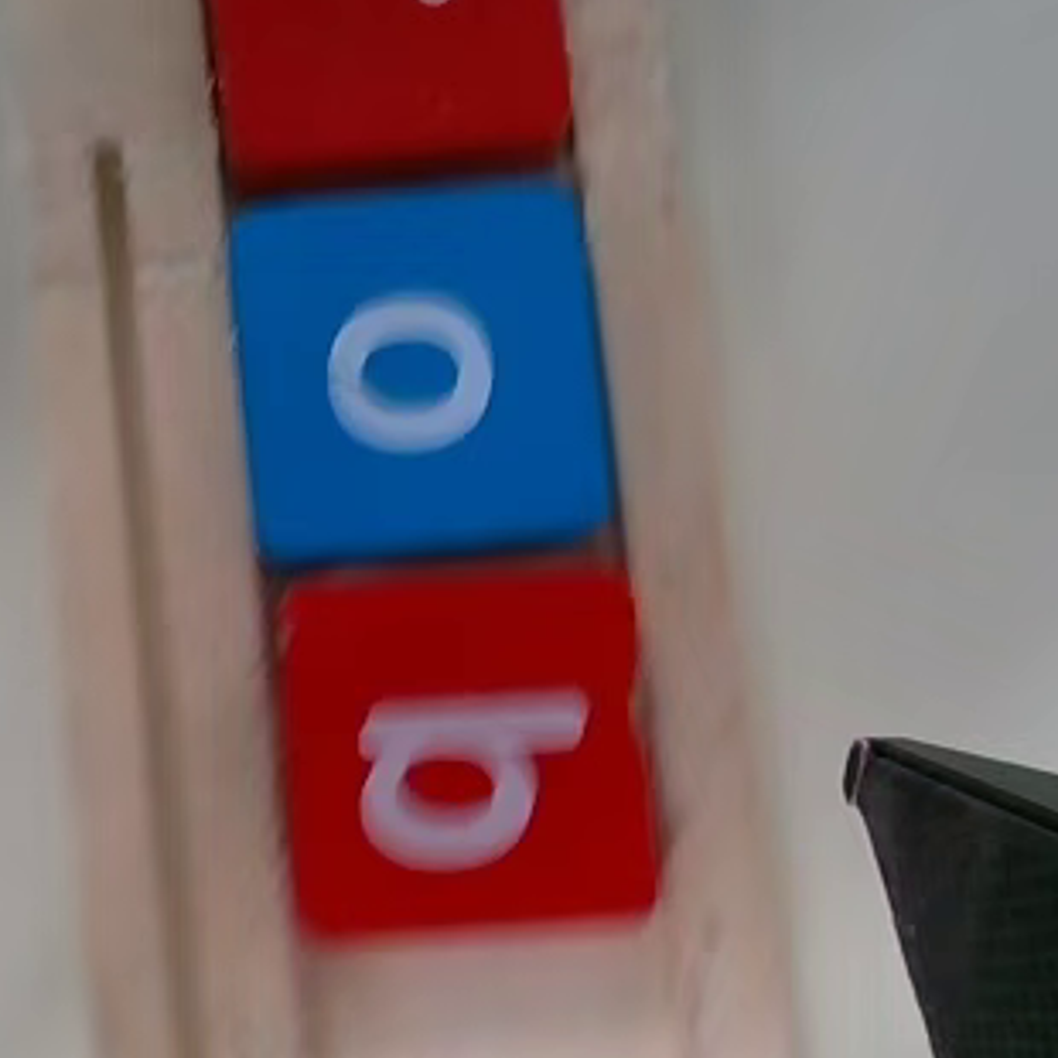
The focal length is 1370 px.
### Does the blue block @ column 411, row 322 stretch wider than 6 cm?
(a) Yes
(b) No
(b) No

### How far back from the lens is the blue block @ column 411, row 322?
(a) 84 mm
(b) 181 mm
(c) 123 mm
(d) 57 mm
(c) 123 mm

